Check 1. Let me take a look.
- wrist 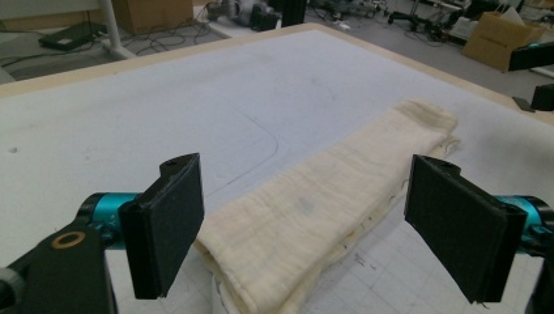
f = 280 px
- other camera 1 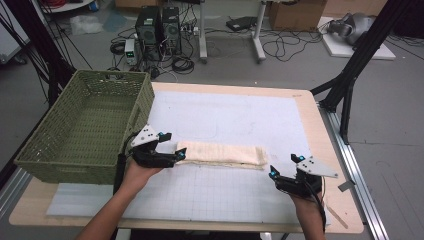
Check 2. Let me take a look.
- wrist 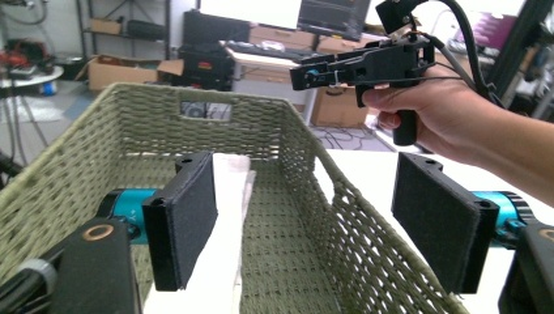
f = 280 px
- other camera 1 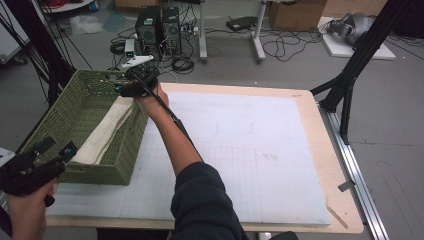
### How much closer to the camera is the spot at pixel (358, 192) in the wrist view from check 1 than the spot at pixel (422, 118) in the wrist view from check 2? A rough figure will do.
6 cm.

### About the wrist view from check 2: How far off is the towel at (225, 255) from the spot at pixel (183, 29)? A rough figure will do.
298 cm.

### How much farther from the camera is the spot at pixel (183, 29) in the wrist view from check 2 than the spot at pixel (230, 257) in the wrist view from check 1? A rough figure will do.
265 cm.

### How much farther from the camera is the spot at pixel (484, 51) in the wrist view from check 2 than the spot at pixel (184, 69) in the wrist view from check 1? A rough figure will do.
264 cm.

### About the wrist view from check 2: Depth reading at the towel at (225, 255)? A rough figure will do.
30 cm.

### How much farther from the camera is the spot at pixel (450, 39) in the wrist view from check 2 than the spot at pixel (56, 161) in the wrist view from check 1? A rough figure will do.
303 cm.

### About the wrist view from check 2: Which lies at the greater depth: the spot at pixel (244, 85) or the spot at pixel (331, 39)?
The spot at pixel (331, 39).

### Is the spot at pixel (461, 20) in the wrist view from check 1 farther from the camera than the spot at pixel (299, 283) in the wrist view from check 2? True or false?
True.

